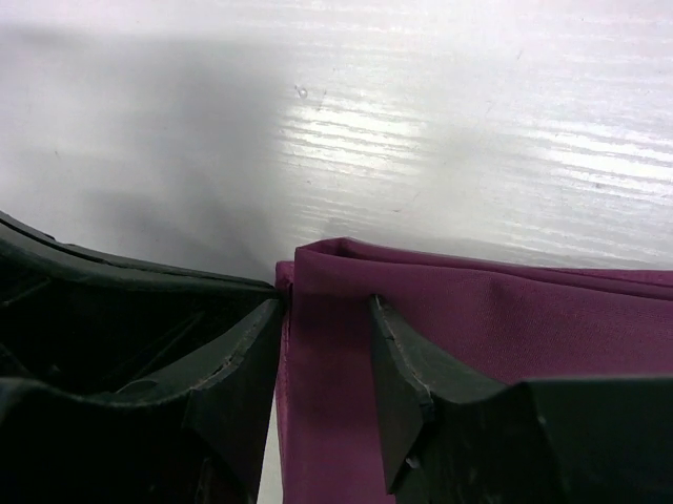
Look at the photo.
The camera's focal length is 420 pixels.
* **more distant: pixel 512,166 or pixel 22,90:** pixel 22,90
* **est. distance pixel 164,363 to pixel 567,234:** 144 mm
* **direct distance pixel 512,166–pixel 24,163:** 215 mm
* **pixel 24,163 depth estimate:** 194 mm
